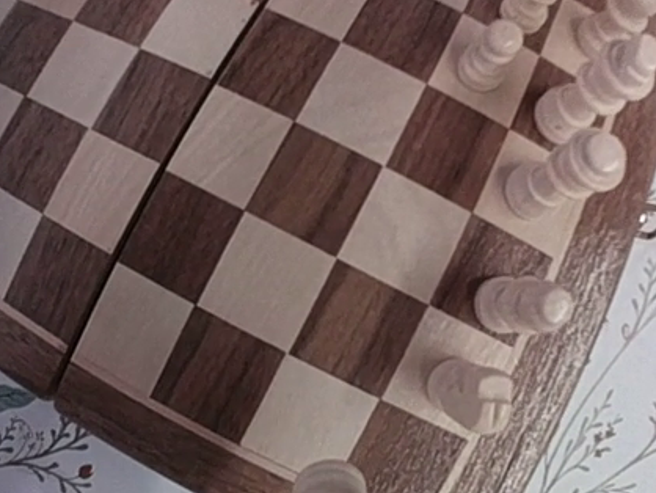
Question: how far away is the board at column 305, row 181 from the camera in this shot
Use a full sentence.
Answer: From the lens, the board at column 305, row 181 is about 155 millimetres away.

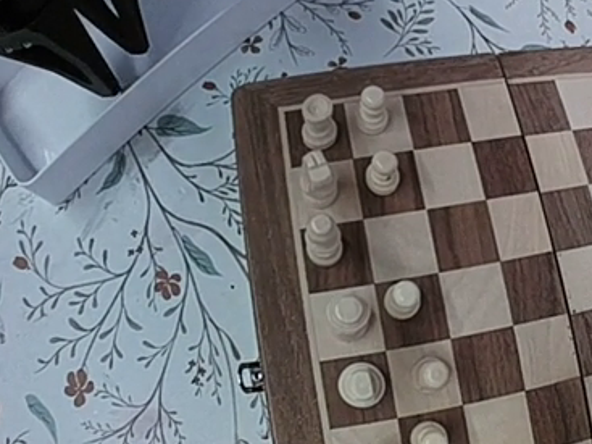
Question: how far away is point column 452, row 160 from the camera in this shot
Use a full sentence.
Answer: From the lens, point column 452, row 160 is about 258 millimetres away.

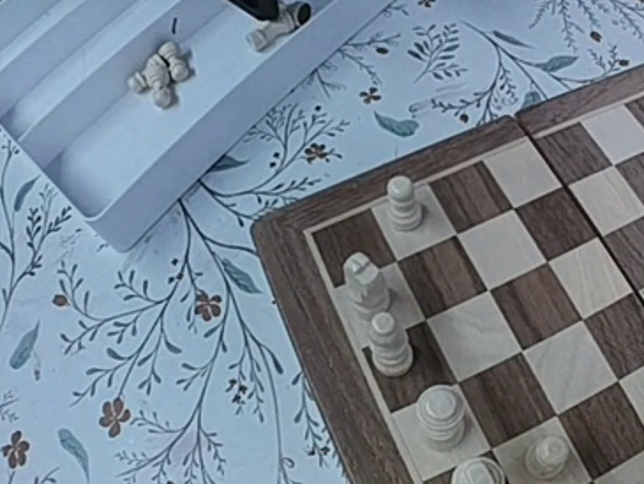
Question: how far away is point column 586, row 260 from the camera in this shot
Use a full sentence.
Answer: From the lens, point column 586, row 260 is about 247 millimetres away.

